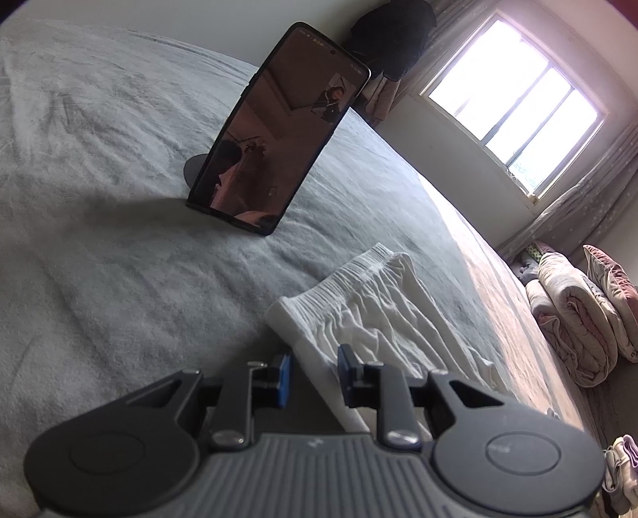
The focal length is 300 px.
Question: Which is closer to the camera if you compare the spot at (x=251, y=60) and the spot at (x=493, y=169)? Answer in a sentence.
Answer: Out of the spot at (x=251, y=60) and the spot at (x=493, y=169), closest to the camera is the spot at (x=251, y=60).

Question: Which sits further from the lens, the spot at (x=190, y=314) or the spot at (x=319, y=224)? Answer in a sentence.
Answer: Between the spot at (x=190, y=314) and the spot at (x=319, y=224), the one that lies farther from the camera is the spot at (x=319, y=224).

Question: Based on this photo, what's the distance between the spot at (x=422, y=140) and the spot at (x=295, y=256)? Answer in a sentence.
Answer: The direct distance between the spot at (x=422, y=140) and the spot at (x=295, y=256) works out to 250.6 cm.

Question: Where along the depth axis is the spot at (x=422, y=140), counting from the camera? Answer in a sentence.
Answer: From the look of it, the spot at (x=422, y=140) is 223.8 cm from the camera.

